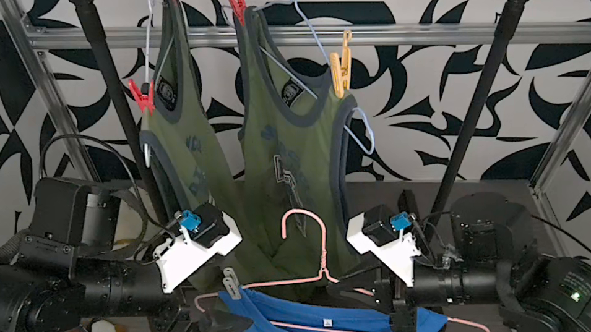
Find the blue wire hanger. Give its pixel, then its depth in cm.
(359, 126), 115.8 cm
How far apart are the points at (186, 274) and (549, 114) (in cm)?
102.7
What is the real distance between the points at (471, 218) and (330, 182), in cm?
30.5
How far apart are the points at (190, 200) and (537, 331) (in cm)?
47.7
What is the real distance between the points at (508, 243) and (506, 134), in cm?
84.5
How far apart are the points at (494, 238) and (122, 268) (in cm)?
35.4
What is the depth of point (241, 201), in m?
0.966
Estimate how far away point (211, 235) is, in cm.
43.2
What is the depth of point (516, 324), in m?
0.446
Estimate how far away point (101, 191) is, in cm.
40.9
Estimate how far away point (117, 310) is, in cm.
44.1
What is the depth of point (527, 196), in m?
1.228
